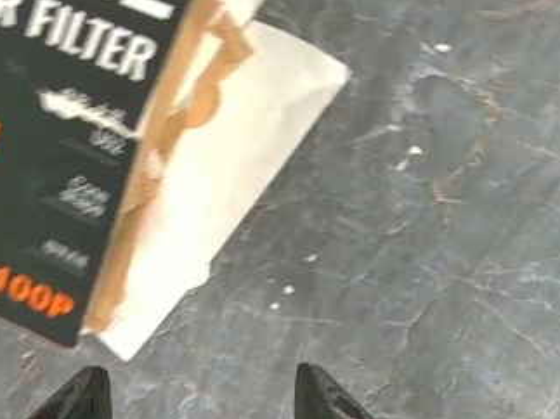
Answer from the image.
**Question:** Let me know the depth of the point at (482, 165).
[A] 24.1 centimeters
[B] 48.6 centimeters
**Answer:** A

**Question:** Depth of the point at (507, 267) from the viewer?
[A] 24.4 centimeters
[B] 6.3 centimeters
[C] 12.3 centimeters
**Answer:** A

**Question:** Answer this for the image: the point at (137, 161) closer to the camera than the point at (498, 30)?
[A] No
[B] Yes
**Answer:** B

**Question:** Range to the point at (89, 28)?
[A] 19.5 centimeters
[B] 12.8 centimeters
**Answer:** A

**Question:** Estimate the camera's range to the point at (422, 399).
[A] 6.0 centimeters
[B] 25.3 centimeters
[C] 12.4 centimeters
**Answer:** B

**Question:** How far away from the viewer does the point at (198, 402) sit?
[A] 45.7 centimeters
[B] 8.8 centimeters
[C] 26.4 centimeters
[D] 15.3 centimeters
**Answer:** C

